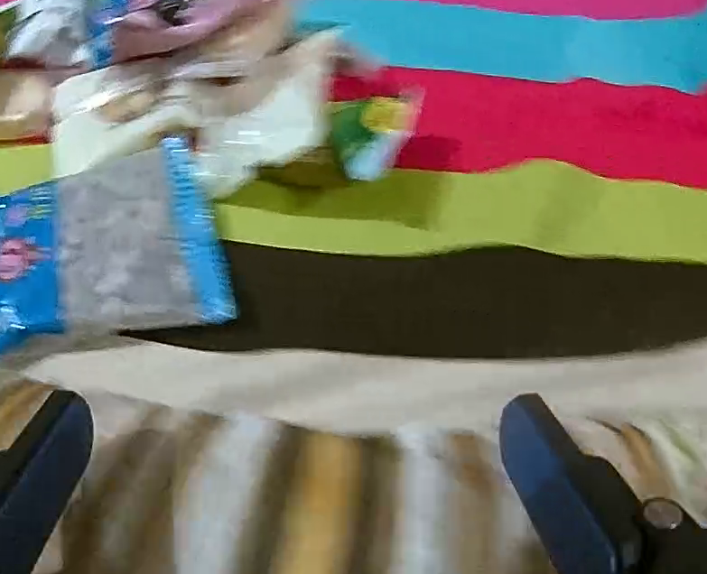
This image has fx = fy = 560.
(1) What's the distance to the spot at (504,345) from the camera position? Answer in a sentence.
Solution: It's about 7.4 inches away.
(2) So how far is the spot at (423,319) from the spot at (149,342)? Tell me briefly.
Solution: About 3.7 inches.
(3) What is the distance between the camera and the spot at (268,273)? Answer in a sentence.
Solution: It's 7.8 inches away.
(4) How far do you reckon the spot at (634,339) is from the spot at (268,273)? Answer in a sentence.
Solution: I'd say 5.4 inches.
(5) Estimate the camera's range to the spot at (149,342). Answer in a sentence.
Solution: That's 7.2 inches.
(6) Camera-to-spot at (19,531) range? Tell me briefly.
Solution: Maybe 2.7 inches.
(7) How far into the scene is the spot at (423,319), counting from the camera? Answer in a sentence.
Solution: I'd estimate 7.6 inches.
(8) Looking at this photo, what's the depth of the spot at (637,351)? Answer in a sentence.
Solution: The spot at (637,351) sits about 7.3 inches away.
